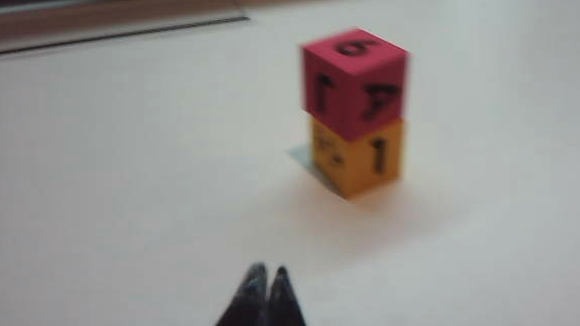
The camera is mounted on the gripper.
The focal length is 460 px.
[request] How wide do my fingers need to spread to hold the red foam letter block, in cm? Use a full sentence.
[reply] Measured across, the red foam letter block comes to 7 centimeters.
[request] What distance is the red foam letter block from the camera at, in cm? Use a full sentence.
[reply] Seen from the camera, the red foam letter block lies at a depth of 27 centimeters.
